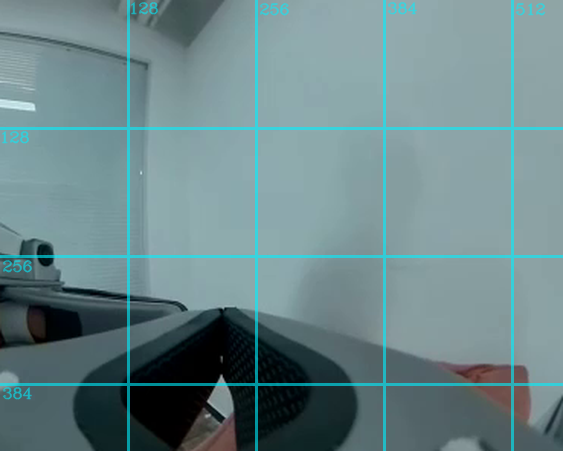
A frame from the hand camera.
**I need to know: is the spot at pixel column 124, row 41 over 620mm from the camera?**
yes

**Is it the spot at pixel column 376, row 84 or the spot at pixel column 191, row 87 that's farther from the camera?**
the spot at pixel column 191, row 87

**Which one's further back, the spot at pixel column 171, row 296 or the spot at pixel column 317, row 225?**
the spot at pixel column 171, row 296

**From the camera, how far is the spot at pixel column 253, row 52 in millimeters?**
985mm

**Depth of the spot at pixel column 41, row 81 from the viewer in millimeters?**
705mm

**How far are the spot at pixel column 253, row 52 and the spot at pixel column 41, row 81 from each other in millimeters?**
1266mm

